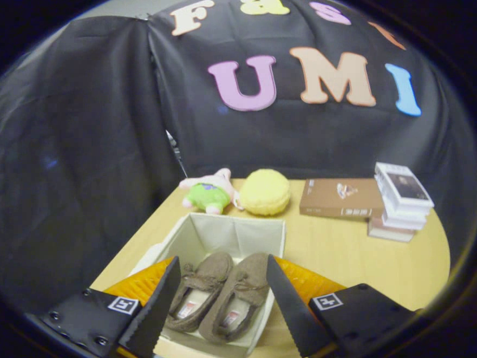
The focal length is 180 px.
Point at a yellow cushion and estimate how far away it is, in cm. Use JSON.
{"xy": [266, 194], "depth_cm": 48.6}
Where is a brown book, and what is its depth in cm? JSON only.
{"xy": [347, 197], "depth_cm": 44.2}
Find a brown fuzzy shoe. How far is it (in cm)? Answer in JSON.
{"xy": [227, 320], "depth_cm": 24.6}
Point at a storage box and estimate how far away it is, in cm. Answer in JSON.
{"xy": [206, 233], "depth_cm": 37.2}
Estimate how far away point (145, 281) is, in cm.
9.6
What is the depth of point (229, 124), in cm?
80.7
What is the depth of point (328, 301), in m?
0.06
